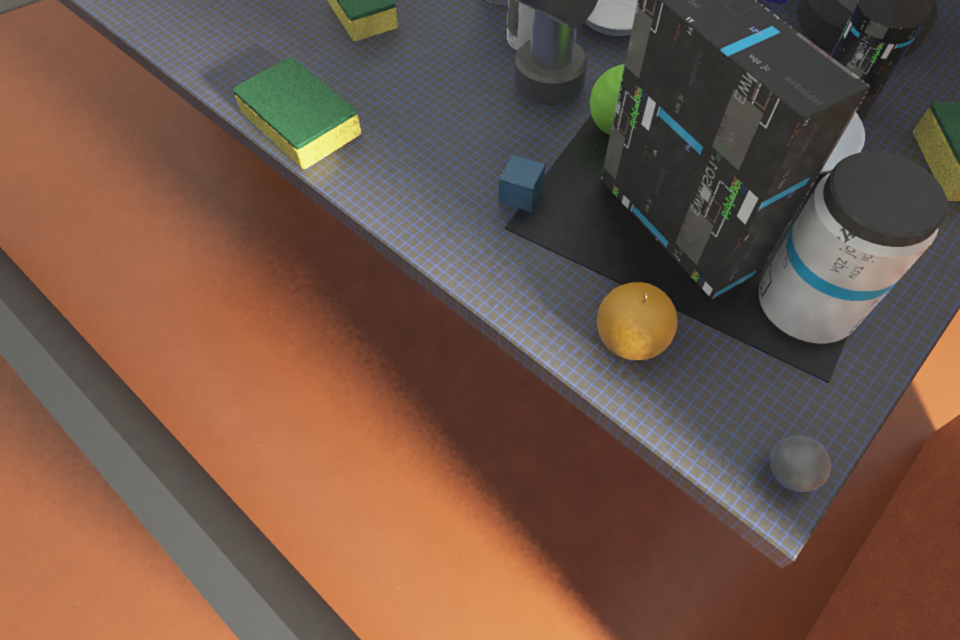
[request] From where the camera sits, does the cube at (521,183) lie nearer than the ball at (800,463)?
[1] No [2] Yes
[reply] [1]
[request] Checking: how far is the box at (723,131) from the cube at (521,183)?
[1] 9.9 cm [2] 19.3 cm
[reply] [2]
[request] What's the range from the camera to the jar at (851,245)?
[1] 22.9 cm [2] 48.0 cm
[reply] [2]
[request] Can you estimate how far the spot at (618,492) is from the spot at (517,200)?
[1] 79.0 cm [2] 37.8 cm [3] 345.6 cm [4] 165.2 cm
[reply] [1]
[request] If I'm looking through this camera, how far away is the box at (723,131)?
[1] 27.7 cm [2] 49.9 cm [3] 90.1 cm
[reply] [2]
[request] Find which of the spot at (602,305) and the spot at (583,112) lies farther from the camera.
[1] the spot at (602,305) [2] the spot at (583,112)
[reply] [2]
